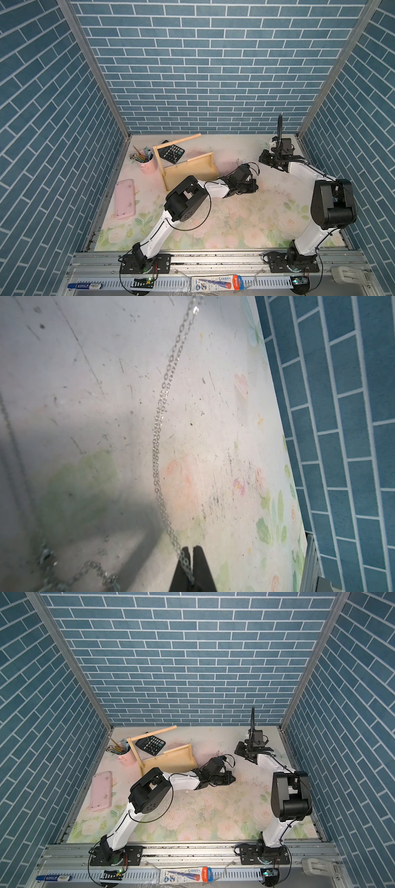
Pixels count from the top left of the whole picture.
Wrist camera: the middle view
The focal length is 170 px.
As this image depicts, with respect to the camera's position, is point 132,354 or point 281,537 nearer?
point 132,354

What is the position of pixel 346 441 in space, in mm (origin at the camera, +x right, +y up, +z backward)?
(299, 4, -346)

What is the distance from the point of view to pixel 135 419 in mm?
103

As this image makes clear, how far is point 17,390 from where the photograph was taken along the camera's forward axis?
2.59 inches

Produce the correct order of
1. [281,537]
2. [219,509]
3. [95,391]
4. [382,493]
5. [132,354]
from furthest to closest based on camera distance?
[382,493], [281,537], [219,509], [132,354], [95,391]

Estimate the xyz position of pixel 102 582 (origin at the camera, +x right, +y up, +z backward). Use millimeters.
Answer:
(-47, -64, -76)

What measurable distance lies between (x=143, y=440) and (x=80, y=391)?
0.040m

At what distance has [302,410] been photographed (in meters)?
0.376

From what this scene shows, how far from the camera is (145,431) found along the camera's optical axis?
4.23 inches

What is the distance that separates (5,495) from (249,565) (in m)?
0.213

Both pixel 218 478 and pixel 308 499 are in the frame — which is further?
pixel 308 499

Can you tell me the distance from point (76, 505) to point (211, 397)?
13.7 centimetres

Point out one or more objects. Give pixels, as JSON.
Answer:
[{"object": "thin silver chain necklace", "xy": [157, 439]}]

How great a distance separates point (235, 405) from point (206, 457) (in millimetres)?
87

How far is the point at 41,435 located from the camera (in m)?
0.069

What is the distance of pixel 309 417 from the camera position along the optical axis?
371 millimetres

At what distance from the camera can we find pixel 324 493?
394mm

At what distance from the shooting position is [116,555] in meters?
0.083
